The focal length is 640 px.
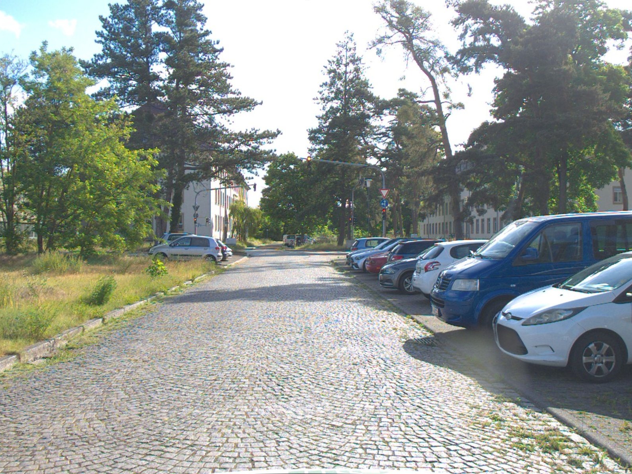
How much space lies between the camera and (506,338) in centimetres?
813

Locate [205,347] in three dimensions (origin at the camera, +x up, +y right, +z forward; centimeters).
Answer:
(-147, -155, 888)

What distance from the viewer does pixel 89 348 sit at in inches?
376

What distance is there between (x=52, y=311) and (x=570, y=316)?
8.51 meters

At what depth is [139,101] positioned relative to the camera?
5027 centimetres

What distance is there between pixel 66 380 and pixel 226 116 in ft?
159

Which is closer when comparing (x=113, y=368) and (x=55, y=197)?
(x=113, y=368)

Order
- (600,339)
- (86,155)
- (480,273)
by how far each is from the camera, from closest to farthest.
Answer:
(600,339) → (480,273) → (86,155)

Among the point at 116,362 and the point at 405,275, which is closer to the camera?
the point at 116,362

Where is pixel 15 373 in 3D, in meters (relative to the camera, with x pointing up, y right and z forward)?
(-1.56, -3.62, 7.61)

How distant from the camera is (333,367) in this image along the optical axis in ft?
25.2

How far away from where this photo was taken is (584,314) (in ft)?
24.2

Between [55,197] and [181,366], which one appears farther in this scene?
[55,197]

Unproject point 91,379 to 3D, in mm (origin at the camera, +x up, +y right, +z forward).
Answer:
(-1504, -2491, 7040)

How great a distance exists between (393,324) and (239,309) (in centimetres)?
345

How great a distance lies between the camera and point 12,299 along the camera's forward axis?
1153 cm

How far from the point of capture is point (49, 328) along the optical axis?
949cm

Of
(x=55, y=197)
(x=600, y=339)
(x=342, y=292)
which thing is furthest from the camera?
(x=55, y=197)

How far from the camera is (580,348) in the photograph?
730 centimetres

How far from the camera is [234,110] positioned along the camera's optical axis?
54454 mm

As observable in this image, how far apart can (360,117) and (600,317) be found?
67274mm

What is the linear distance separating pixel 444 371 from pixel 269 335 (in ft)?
10.6

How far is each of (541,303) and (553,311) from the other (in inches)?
13.9
